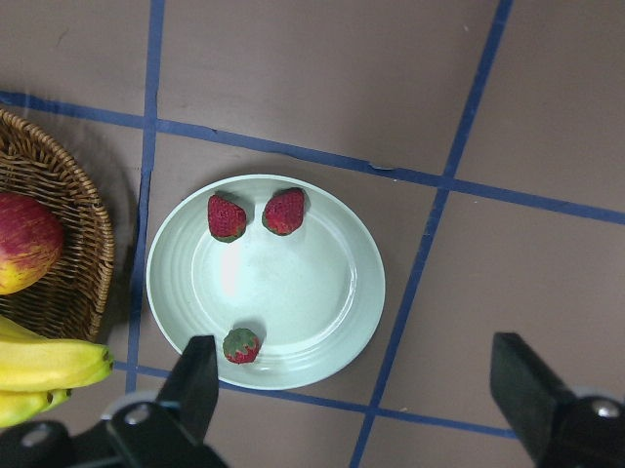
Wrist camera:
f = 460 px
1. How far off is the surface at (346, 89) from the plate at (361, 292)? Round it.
About 0.17 metres
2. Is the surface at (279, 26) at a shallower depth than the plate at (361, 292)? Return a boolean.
True
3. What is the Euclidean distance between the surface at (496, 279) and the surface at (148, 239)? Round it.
About 0.30 metres
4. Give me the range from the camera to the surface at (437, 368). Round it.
About 0.43 metres
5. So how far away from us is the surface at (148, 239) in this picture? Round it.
About 0.39 metres
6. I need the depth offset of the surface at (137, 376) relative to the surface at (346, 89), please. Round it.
About 0.10 metres
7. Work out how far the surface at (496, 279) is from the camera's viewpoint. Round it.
About 0.40 metres
